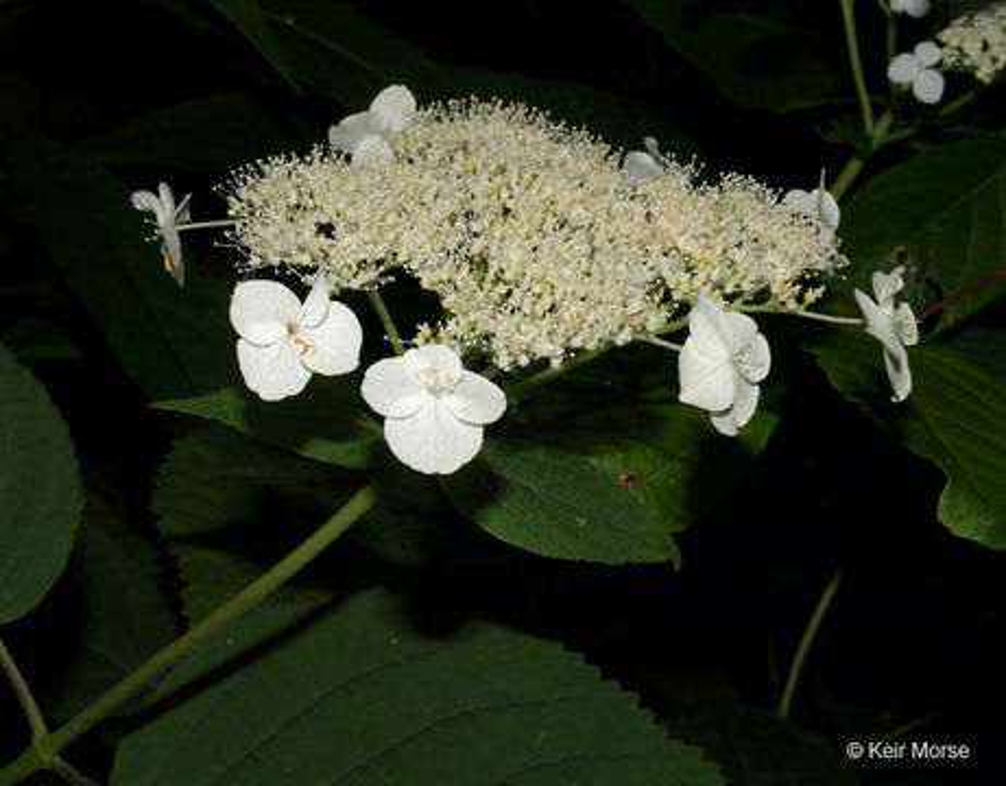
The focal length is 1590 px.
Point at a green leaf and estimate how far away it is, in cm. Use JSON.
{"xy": [557, 505], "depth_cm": 25.0}
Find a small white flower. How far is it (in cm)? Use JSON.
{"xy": [433, 407], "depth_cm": 23.4}
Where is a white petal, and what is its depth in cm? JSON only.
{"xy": [433, 439], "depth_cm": 23.3}
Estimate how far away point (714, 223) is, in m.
0.262
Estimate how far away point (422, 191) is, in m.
0.261
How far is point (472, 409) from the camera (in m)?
0.234
